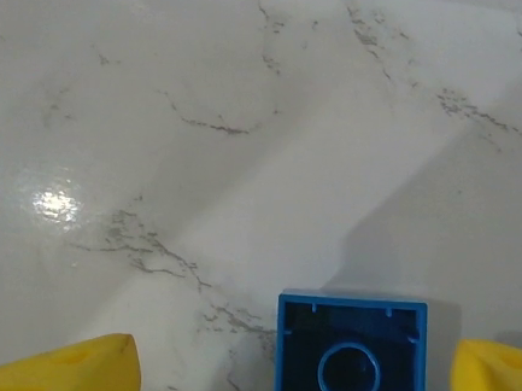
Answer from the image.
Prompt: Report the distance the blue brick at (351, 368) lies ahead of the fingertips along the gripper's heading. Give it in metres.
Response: 0.007 m.

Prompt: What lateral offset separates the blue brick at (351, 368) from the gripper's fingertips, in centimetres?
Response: Right 1.2 cm.

